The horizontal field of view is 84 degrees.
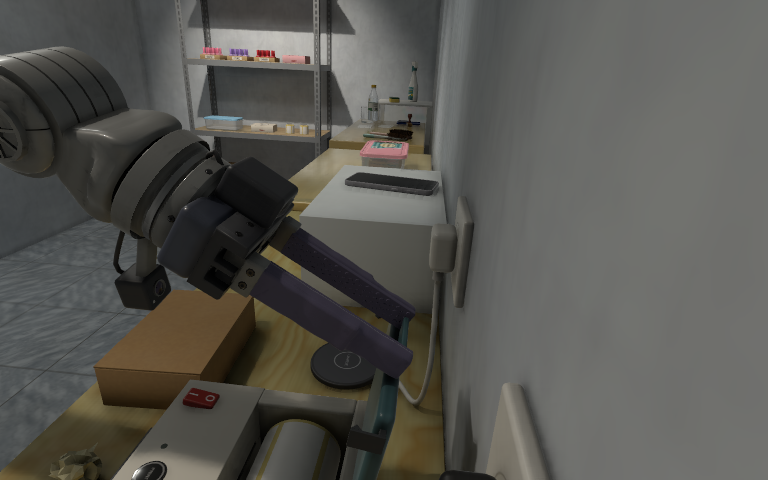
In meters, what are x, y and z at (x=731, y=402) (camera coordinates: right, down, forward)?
(0.052, 0.024, 0.063)

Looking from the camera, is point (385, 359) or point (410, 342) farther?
point (410, 342)

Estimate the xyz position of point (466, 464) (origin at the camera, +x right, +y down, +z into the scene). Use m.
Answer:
(0.059, 0.159, 0.302)

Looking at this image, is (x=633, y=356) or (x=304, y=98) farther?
(x=304, y=98)

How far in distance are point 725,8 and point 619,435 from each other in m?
0.086

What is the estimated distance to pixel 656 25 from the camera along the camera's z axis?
93mm

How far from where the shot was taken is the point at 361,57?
3289 mm

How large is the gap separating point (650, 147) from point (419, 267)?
560mm

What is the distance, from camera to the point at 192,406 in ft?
1.161

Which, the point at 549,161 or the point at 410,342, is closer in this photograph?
the point at 549,161

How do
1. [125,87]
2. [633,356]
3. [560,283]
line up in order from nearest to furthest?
1. [633,356]
2. [560,283]
3. [125,87]

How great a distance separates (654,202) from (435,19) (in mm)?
3474

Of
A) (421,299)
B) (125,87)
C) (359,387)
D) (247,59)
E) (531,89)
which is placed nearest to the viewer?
(531,89)

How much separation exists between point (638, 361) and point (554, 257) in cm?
6.2

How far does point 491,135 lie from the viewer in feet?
1.008

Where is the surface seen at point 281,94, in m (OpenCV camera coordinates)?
(-0.831, -1.180, 3.450)

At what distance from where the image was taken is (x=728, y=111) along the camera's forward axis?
0.069 m

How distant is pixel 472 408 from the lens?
295mm

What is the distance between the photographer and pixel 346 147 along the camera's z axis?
76.56 inches

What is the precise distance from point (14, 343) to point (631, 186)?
2270 mm

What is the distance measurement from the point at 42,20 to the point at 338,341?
10.952 feet

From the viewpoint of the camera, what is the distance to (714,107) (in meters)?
0.072

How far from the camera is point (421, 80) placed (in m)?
3.308
